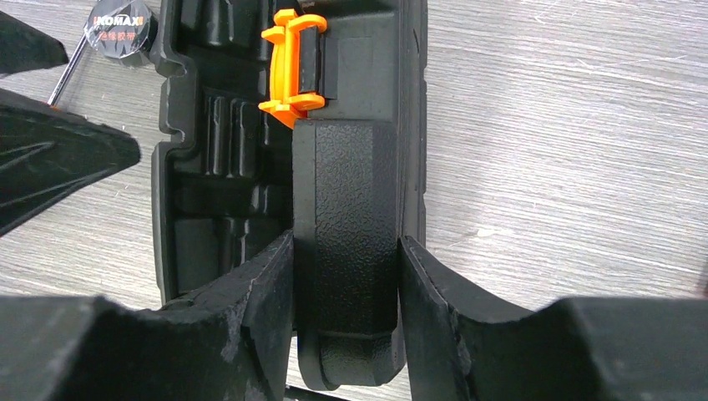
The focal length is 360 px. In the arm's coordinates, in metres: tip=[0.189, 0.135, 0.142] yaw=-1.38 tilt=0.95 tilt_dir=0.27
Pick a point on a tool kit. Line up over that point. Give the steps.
Tool kit: at (293, 259)
Where the gripper would land: (348, 242)
Error right in the image ≈ -0.017 m
Error up in the image ≈ -0.006 m
Image right, in the arm's axes = (cos(yaw), sin(yaw)) = (cos(-1.38), sin(-1.38)) = (0.190, -0.982)
Image up, in the arm's axes = (-sin(yaw), cos(yaw)) = (0.982, 0.190)
Move = error right × image right + error up × image up = -0.017 × (0.190, -0.982) + (-0.006) × (0.982, 0.190) = (-0.009, 0.016) m
New position = tip + move = (0.189, 0.135) + (-0.009, 0.016) = (0.180, 0.151) m
Length of the move = √((-0.009)² + 0.016²) = 0.018 m
Lined up already (within 0.02 m)? 0.018 < 0.02, so yes
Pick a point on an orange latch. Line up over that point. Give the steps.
Orange latch: at (288, 104)
Where the gripper would land: (348, 242)
Error right in the image ≈ -0.018 m
Error up in the image ≈ 0.048 m
Image right, in the arm's axes = (cos(yaw), sin(yaw)) = (cos(-1.38), sin(-1.38)) = (0.190, -0.982)
Image up, in the arm's axes = (-sin(yaw), cos(yaw)) = (0.982, 0.190)
Move = error right × image right + error up × image up = -0.018 × (0.190, -0.982) + 0.048 × (0.982, 0.190) = (0.044, 0.027) m
New position = tip + move = (0.189, 0.135) + (0.044, 0.027) = (0.233, 0.162) m
Length of the move = √(0.044² + 0.027²) = 0.052 m
Lined up already (within 0.02 m)? 0.052 ≥ 0.02, so no
